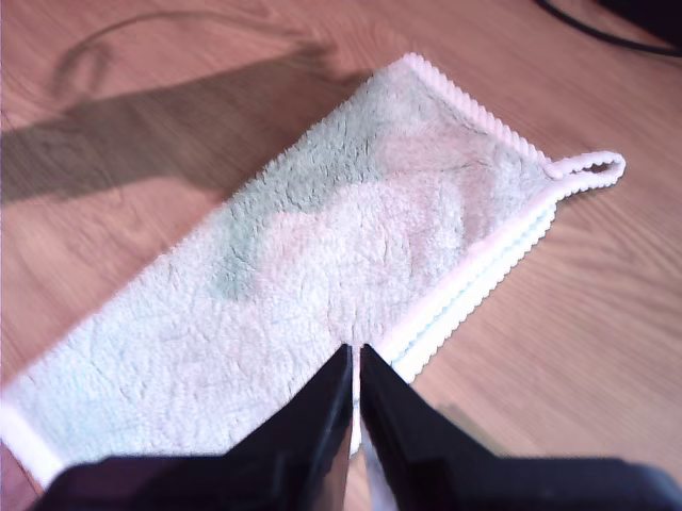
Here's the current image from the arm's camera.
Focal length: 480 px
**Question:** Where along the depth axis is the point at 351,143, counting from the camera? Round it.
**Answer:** Somewhere near 28cm.

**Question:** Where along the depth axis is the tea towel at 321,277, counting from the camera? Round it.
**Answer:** Somewhere near 25cm.

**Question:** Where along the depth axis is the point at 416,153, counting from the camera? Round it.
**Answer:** Somewhere near 28cm.

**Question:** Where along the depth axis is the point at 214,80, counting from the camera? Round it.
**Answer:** Somewhere near 33cm.

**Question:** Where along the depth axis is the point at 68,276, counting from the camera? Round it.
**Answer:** Somewhere near 27cm.

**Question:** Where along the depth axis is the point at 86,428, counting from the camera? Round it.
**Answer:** Somewhere near 22cm.

